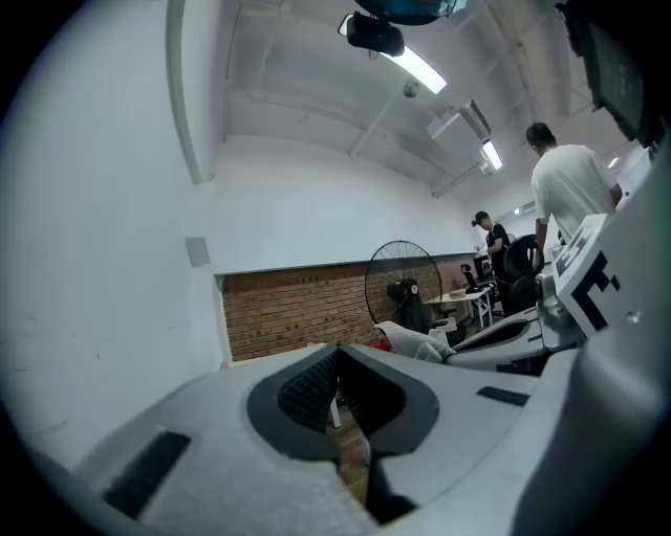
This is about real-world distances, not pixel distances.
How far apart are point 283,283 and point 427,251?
217.0 centimetres

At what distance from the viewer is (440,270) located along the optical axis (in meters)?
2.575

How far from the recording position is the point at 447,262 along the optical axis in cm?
275.1

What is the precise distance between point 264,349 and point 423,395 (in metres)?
1.452

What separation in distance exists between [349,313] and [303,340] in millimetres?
542

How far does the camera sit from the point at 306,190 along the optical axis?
5.304ft

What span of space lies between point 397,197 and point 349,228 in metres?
1.289

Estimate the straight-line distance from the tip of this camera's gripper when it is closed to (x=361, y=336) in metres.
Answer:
1.644

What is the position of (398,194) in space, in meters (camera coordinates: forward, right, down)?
(2.417, 1.052, -1.225)

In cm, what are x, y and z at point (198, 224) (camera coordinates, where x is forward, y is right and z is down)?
(91.2, -99.7, -30.7)

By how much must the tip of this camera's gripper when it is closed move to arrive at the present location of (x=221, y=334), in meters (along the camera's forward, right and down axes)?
(0.874, -0.870, 0.458)

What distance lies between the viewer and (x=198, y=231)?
34.98 inches

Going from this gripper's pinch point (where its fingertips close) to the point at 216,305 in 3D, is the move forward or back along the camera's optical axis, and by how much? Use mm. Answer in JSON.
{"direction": "forward", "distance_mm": 894}

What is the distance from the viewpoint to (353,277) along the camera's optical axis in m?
1.745

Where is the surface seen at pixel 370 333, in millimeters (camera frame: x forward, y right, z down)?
(1637, 376, 734)

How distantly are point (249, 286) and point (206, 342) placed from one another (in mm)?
572

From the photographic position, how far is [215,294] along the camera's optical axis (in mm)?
1018

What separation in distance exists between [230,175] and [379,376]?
6.231 feet

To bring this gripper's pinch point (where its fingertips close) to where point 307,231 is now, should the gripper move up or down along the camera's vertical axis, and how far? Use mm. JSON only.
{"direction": "up", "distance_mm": 391}

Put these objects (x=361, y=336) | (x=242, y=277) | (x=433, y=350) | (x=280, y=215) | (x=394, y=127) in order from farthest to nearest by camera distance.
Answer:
(x=394, y=127)
(x=361, y=336)
(x=280, y=215)
(x=242, y=277)
(x=433, y=350)

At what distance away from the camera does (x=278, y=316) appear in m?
1.306

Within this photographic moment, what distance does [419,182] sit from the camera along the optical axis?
2.971 meters

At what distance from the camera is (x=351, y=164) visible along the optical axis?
2.104 meters

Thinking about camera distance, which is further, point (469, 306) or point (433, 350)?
point (469, 306)

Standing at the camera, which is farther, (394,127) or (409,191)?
(409,191)

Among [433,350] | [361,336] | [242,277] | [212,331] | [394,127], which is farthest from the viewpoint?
[394,127]

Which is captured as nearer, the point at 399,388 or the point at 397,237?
the point at 399,388
